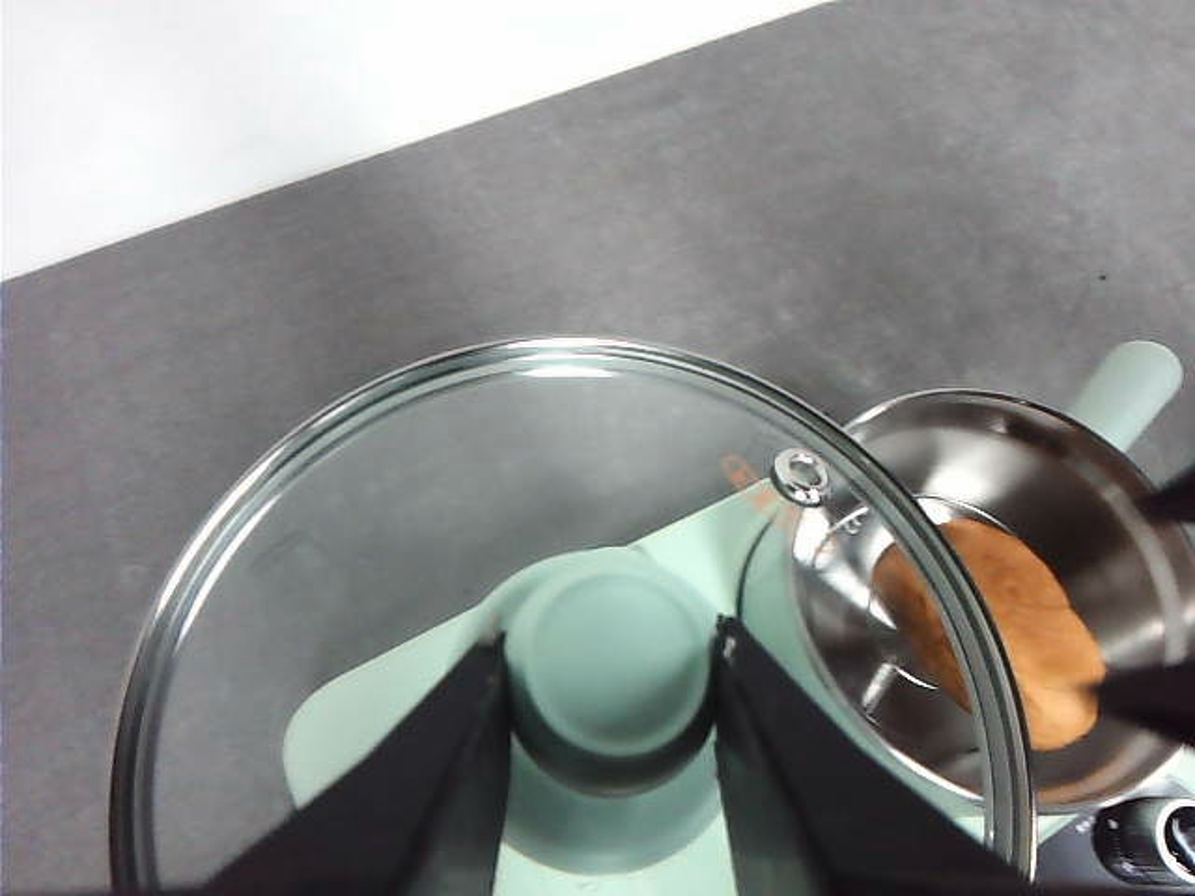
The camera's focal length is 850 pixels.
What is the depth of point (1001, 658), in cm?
16.3
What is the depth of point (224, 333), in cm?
48.3
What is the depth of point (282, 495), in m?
0.167
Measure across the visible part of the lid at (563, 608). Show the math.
Physical size ≈ 15.7 cm
Edges: (151, 616), (980, 601)
Size in the image = √((980 − 151)² + (616 − 601)²) = 829 px
